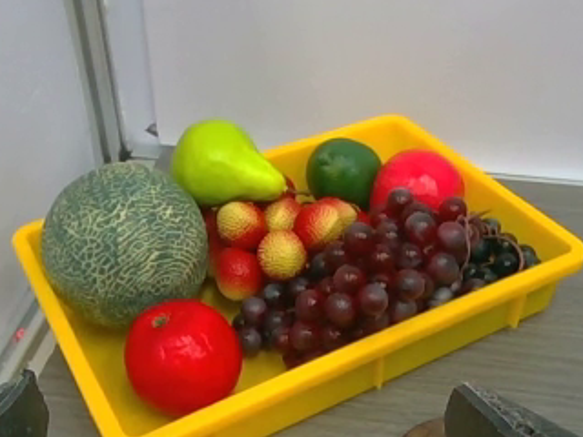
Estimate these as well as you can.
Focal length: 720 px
Prompt: If the gripper's shell got scuffed by the netted green melon, which side, right or left in the camera's view, would the scuff most likely be on?
1) right
2) left
Response: 2)

Prompt: Which vertical line of a 3x3 composition grid lies farther from the netted green melon: left or right?
1) right
2) left
Response: 1)

